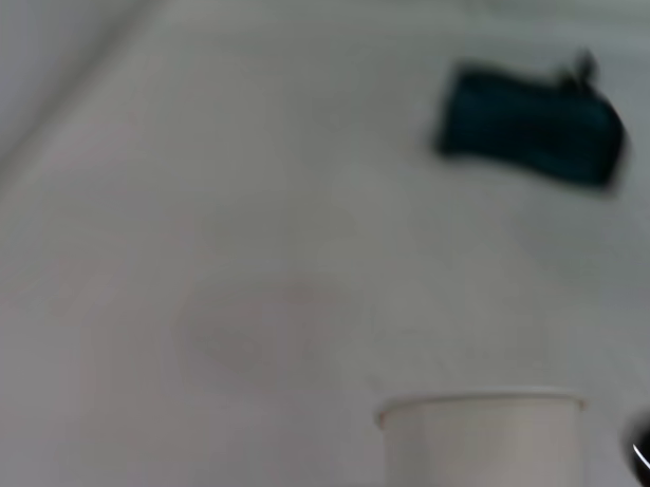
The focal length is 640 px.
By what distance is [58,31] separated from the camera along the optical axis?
0.441 meters

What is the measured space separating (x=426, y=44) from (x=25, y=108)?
0.968 ft

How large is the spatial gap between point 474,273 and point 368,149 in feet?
0.388

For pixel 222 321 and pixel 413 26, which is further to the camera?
pixel 413 26

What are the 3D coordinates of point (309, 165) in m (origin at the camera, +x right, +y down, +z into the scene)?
(-0.010, -0.050, 0.410)

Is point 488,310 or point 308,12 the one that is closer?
point 488,310

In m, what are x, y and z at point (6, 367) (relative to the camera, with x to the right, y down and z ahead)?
(-0.152, 0.059, 0.310)

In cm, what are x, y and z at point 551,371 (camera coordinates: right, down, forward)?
(10.6, 6.0, 30.4)

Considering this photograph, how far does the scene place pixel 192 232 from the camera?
36.9 cm

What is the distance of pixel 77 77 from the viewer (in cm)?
46.8

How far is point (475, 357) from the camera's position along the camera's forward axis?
0.310m

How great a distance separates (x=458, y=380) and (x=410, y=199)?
0.125 metres

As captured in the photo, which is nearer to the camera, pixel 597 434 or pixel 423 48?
pixel 597 434

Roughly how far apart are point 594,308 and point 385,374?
11.5 centimetres

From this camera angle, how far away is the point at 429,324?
0.323m

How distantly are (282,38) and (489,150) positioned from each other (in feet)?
0.665

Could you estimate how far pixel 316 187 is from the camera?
1.298ft

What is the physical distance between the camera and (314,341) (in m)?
0.317

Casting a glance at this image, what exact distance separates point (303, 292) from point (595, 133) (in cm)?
21.1

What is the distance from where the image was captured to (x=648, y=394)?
0.296 meters

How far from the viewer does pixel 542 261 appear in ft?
1.155
